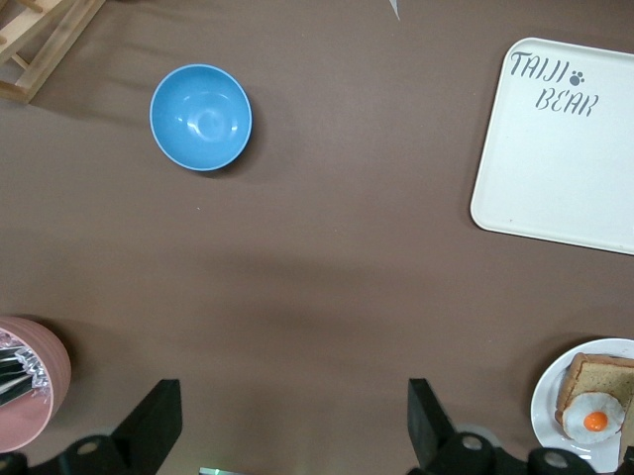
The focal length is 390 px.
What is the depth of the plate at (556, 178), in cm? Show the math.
True size ~ 26.7 cm
Edges: (550, 241), (583, 47)
Size in pixels = sqrt((583 - 550)**2 + (241 - 47)**2) = 197 px
Distance = focal length * true size / size in pixels = 390 * 26.7 / 197 = 52.9 cm
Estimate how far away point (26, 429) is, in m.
0.563
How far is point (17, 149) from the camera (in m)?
0.564
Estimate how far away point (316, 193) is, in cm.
56.3
